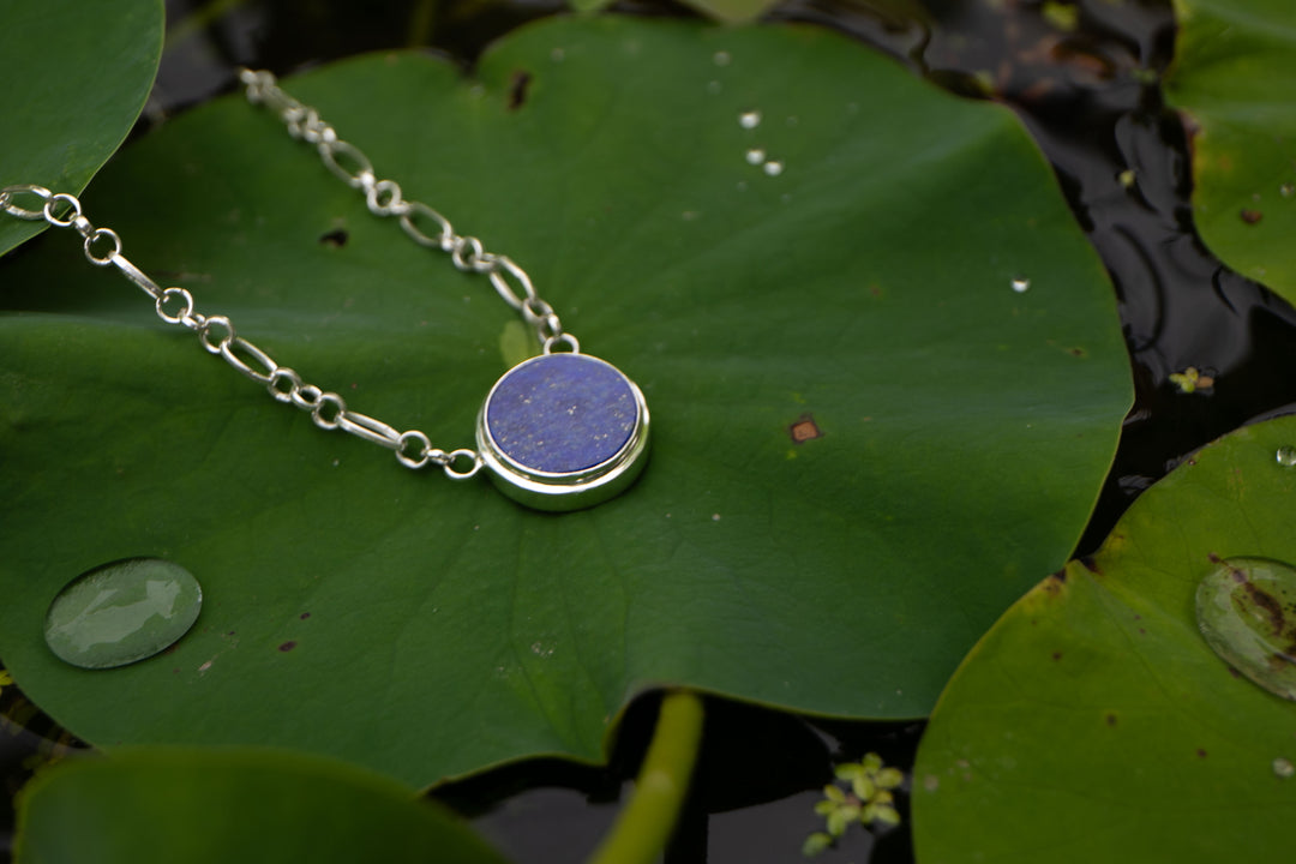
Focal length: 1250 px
The Euclidean distance from the pendant at (563, 432) to the large dew drop at (123, 613) measures 5 cm.
Along the camera's viewing axis, the pendant is 15 cm out.
Pixel (751, 502) has a depth from the camera of 15 cm.
Measured from the camera, the silver bezel setting is 14 cm away.
